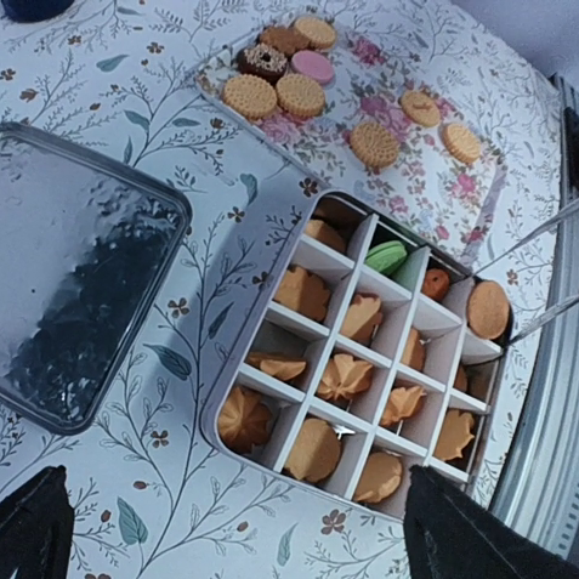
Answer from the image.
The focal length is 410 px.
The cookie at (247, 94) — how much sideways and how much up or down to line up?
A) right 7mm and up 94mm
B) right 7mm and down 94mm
A)
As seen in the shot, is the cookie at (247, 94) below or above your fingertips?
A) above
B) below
A)
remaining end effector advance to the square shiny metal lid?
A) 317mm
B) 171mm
B)
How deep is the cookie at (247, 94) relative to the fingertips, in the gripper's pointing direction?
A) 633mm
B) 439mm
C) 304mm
C)
